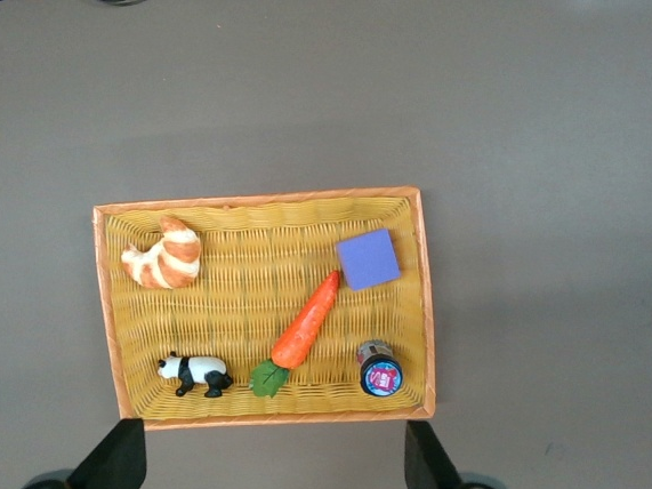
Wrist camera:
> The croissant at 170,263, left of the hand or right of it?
Left.
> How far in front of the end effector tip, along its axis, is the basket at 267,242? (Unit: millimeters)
435 millimeters.
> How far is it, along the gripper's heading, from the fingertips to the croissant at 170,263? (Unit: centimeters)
39 centimeters.
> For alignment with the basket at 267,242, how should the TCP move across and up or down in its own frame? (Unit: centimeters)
Left: 4 centimeters and up: 7 centimeters.
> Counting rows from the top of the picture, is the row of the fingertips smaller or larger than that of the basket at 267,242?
Larger.
